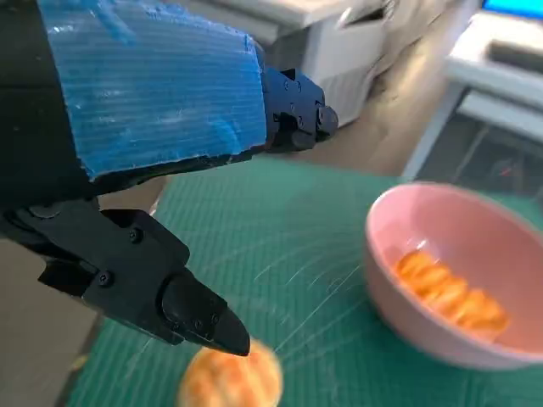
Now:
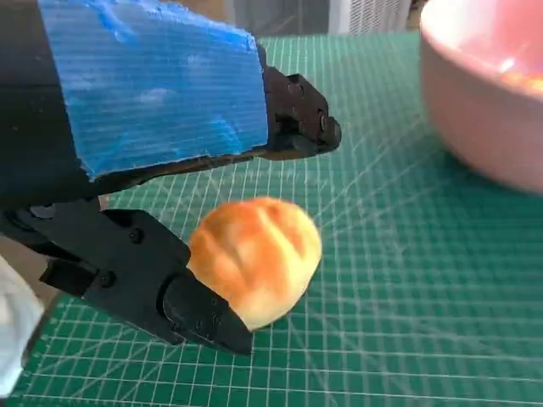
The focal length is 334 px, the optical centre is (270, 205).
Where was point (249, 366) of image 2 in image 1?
out of view
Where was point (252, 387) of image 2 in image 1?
out of view
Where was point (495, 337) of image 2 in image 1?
out of view
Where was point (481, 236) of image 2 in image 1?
[392, 378]
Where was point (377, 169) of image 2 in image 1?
[326, 307]
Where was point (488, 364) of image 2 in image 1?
out of view
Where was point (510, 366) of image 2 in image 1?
out of view
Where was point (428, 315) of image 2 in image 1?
out of view
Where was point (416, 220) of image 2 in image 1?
[350, 358]
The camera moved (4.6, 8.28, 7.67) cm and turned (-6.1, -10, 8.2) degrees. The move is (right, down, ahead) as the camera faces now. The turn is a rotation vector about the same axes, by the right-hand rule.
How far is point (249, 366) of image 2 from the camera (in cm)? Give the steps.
In image 1: out of view, so can't triangulate
Estimated depth ≈ 16.7 cm
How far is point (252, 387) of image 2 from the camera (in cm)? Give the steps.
In image 1: out of view, so can't triangulate
Estimated depth ≈ 16.0 cm
